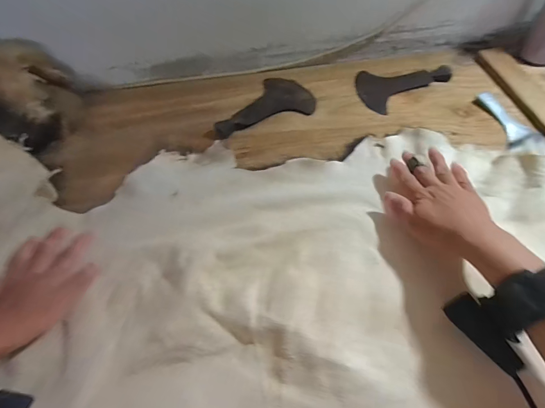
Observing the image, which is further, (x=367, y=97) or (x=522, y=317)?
(x=367, y=97)

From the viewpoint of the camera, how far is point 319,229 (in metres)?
0.368

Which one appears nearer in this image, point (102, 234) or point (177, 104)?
point (102, 234)

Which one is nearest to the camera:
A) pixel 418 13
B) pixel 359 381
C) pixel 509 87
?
pixel 359 381

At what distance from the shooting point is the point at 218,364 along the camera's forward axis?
29.7 centimetres

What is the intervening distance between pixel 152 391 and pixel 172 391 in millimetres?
18

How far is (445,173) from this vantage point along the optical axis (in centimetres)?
34.1

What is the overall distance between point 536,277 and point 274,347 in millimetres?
230

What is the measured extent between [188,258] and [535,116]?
520mm

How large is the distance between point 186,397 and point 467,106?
0.535 metres

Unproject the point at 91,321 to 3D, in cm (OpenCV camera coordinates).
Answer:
(-18.4, 12.2, 33.8)

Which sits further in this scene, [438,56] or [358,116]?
[438,56]

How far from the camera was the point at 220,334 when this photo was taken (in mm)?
310

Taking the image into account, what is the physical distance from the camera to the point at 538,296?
20.9 centimetres

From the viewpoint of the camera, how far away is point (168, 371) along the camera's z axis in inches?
11.70

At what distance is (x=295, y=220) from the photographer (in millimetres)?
378

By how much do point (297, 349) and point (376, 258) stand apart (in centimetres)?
12.7

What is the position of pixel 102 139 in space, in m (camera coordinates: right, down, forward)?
(-0.254, -0.098, 0.495)

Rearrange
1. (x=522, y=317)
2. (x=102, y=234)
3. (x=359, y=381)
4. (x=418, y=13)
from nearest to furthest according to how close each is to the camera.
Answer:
(x=522, y=317) < (x=359, y=381) < (x=102, y=234) < (x=418, y=13)

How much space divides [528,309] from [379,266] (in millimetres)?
135

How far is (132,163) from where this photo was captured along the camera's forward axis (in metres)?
0.457

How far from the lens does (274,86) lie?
1.738ft

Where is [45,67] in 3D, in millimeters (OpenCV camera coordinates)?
(-353, -216, 524)
